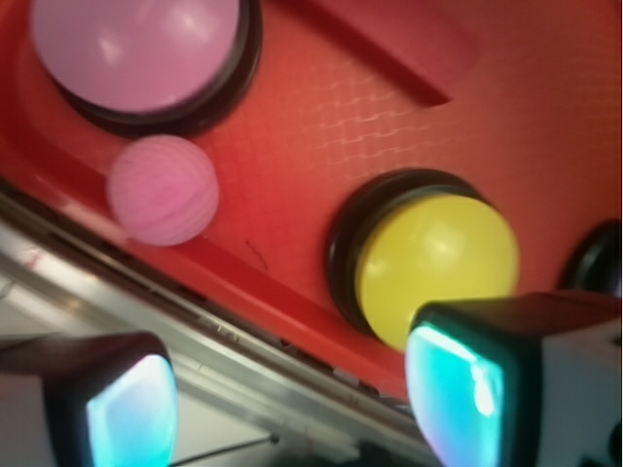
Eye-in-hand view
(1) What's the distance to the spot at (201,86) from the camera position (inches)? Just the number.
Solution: 4.1
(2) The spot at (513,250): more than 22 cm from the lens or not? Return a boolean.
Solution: false
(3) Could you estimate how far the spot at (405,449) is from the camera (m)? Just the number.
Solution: 0.170
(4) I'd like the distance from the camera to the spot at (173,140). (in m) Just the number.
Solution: 0.114
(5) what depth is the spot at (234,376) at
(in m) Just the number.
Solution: 0.144
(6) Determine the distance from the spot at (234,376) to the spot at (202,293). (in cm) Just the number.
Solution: 4.1
